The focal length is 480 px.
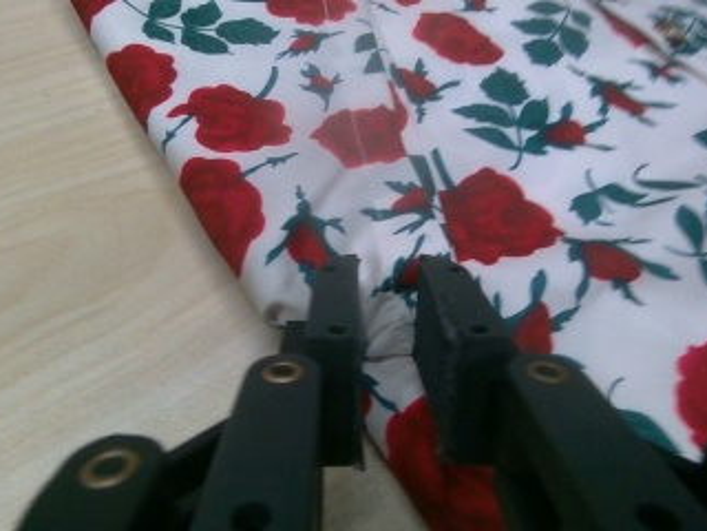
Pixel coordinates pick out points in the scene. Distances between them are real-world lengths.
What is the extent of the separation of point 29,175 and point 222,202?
0.218 ft

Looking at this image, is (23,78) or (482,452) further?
(23,78)

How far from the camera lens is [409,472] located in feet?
0.28

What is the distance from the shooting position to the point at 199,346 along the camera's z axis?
0.11 m

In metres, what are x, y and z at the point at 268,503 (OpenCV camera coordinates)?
(-0.009, 0.024, 0.048)

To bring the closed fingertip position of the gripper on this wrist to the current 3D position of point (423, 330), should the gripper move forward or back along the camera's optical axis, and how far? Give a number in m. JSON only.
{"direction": "back", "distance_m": 0.023}

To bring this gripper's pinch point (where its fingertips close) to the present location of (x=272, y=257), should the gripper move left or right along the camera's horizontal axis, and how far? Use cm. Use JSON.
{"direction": "left", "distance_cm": 2.4}

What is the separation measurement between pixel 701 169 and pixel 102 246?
179 millimetres

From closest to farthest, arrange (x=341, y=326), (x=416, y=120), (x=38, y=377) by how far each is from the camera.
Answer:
(x=341, y=326)
(x=38, y=377)
(x=416, y=120)

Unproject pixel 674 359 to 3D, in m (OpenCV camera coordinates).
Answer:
(0.069, 0.020, 0.103)

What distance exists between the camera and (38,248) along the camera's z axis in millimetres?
121

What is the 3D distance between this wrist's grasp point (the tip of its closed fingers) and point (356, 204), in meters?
0.02

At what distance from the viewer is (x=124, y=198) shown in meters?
0.13

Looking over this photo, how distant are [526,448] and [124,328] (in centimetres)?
9.2

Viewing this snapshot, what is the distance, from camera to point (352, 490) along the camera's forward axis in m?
0.10

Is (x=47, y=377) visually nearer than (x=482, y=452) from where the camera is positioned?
No

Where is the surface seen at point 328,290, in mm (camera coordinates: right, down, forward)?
(-5, 5, 87)

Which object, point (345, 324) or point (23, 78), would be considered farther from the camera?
point (23, 78)

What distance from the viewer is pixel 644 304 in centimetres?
11.3

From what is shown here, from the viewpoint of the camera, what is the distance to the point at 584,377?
2.70 inches

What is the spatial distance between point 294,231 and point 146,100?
0.07m

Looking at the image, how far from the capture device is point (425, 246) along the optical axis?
11.1 centimetres

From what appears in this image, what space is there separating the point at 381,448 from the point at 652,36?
19.4 centimetres

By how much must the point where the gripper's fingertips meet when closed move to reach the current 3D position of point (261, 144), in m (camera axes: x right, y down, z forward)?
(-0.031, -0.039, 0.010)

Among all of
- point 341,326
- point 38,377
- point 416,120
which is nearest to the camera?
point 341,326

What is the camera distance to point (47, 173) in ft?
0.43
